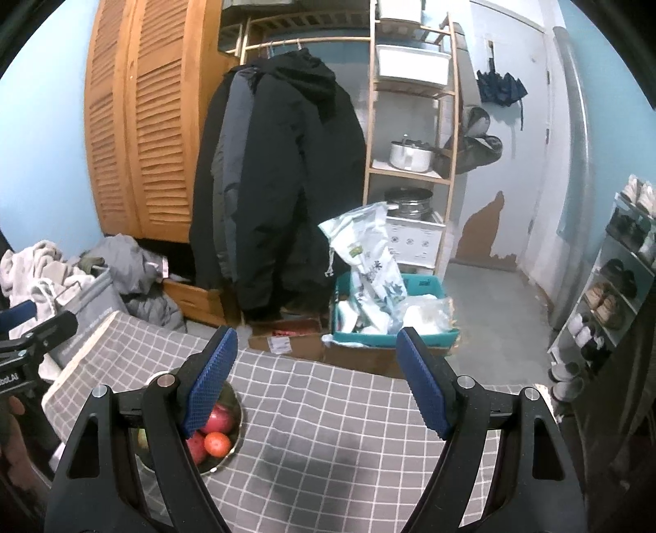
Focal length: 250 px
For the spot at (477, 294) and the spot at (200, 126), which is farther from the camera?
Looking at the spot at (477, 294) and the spot at (200, 126), the one further back is the spot at (477, 294).

How far from the camera would you say the spot at (190, 332) is?
The image puts the spot at (190, 332) at a depth of 103.4 cm.

Compare the spot at (255, 376) with the spot at (456, 312): which one is closer to the camera?
The nearer to the camera, of the spot at (255, 376) and the spot at (456, 312), is the spot at (255, 376).

What is the depth value of the spot at (363, 232)?
The distance from the camera to the spot at (363, 232) comes out to 67.3 cm.

camera to the spot at (140, 157) distance pls
The distance between the lens and the spot at (140, 157) is 71.4 cm.

How far is the spot at (363, 232) located from the spot at (190, 332)?
The 3D distance between the spot at (363, 232) and the spot at (190, 332) comes to 88.9 cm.

How long would a straight line from the spot at (255, 376) to the spot at (456, 312) be?
A straight line from the spot at (255, 376) to the spot at (456, 312) would be 114.5 cm long.

